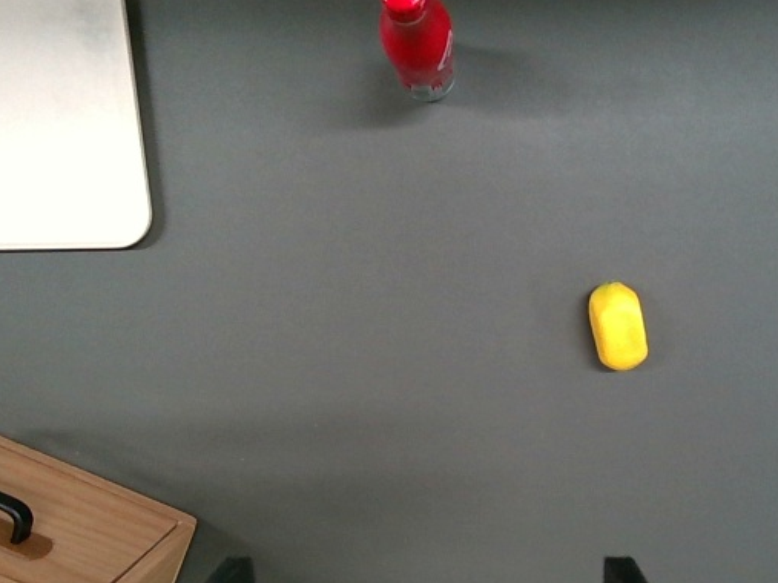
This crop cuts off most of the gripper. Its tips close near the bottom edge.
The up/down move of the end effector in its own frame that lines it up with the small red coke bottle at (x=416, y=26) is 24 centimeters up.
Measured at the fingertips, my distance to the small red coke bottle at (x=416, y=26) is 36 centimeters.
